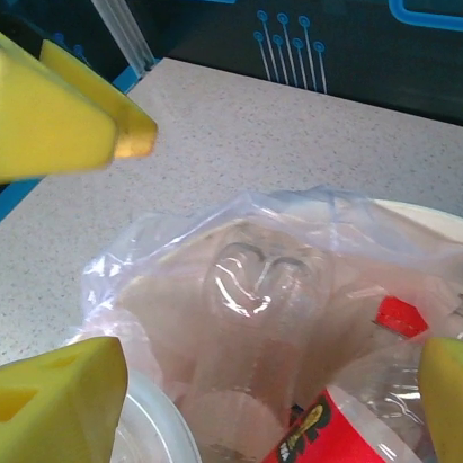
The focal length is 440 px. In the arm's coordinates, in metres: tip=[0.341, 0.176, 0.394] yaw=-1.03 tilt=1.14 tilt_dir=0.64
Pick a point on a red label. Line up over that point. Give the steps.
Red label: pixel (349, 430)
Where the gripper would land: (331, 447)
Gap right in the picture ≈ 0.008 m
Gap up in the picture ≈ 0.006 m
Picture right, in the arm's axes = (cos(yaw), sin(yaw)) = (cos(-1.03), sin(-1.03)) = (0.515, -0.857)
Picture up, in the arm's axes = (-sin(yaw), cos(yaw)) = (0.857, 0.515)
Move = gap right × picture right + gap up × picture up = 0.008 × (0.515, -0.857) + 0.006 × (0.857, 0.515) = (0.009, -0.004) m
Target = tip + move = (0.341, 0.176) + (0.009, -0.004) = (0.350, 0.172) m
Distance to move = √(0.009² + (-0.004)²) = 0.010 m
Lined up before the move (within 0.02 m)? 0.010 < 0.02, so yes
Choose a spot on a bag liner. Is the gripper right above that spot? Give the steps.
Bag liner: pixel (295, 212)
Where the gripper would land: (331, 447)
Gap right in the picture ≈ -0.004 m
Gap up in the picture ≈ 0.094 m
Picture right, in the arm's axes = (cos(yaw), sin(yaw)) = (cos(-1.03), sin(-1.03)) = (0.515, -0.857)
Picture up, in the arm's axes = (-sin(yaw), cos(yaw)) = (0.857, 0.515)
Move = gap right × picture right + gap up × picture up = -0.004 × (0.515, -0.857) + 0.094 × (0.857, 0.515) = (0.078, 0.052) m
Target = tip + move = (0.341, 0.176) + (0.078, 0.052) = (0.419, 0.228) m
Distance to move = √(0.078² + 0.052²) = 0.094 m
Lined up (within 0.02 m)? 0.094 ≥ 0.02, so no
